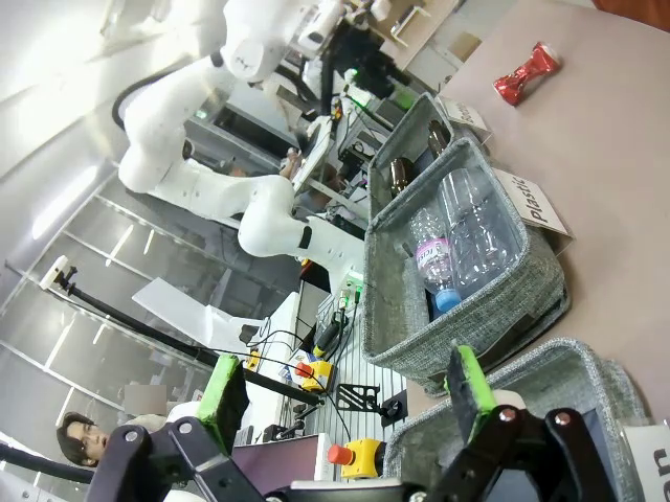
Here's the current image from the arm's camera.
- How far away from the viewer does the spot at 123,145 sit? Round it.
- Around 12 feet
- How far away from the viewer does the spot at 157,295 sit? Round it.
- Around 4 feet
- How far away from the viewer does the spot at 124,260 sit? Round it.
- Around 12 feet
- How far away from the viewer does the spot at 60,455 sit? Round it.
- Around 7 feet
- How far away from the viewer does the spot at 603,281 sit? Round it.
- Around 1 foot
